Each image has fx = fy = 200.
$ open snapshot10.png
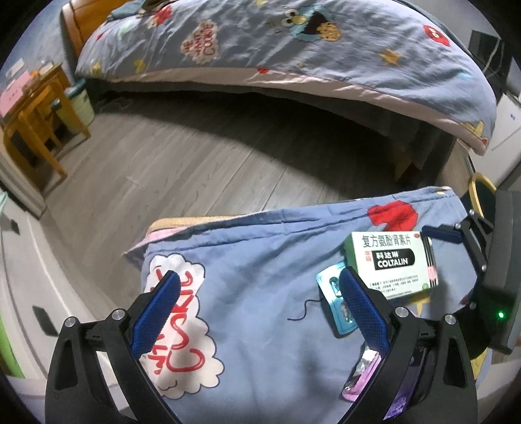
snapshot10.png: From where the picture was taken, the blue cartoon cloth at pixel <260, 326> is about 16.3 cm away.
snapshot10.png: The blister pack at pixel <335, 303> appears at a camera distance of 16.6 cm.
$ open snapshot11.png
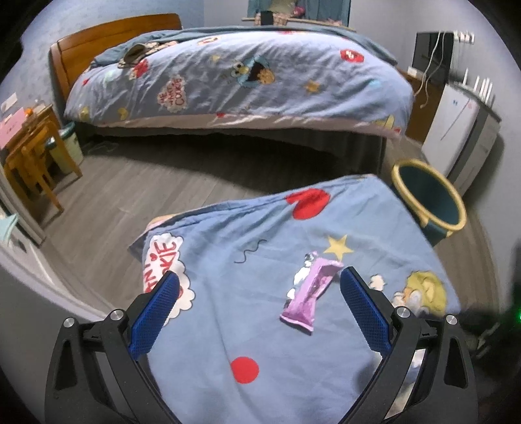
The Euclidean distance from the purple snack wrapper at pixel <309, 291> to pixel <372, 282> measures 11.4 cm.
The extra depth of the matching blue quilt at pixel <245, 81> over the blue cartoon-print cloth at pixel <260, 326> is 31.0 cm.
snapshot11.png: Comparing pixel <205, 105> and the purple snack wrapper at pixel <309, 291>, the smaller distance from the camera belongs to the purple snack wrapper at pixel <309, 291>.
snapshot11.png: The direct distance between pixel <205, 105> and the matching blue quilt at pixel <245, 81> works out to 16.5 cm.
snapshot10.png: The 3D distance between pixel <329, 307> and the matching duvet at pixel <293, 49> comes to 52.5 cm.
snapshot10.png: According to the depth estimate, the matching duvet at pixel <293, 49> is 35.8 cm from the camera.
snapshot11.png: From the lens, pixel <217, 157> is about 84.6 cm away.
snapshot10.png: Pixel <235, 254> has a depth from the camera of 18.4 cm.
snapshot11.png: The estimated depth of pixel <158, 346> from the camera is 19.8 cm.
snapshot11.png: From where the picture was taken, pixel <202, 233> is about 30.4 cm away.
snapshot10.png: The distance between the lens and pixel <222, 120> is 67.3 cm.
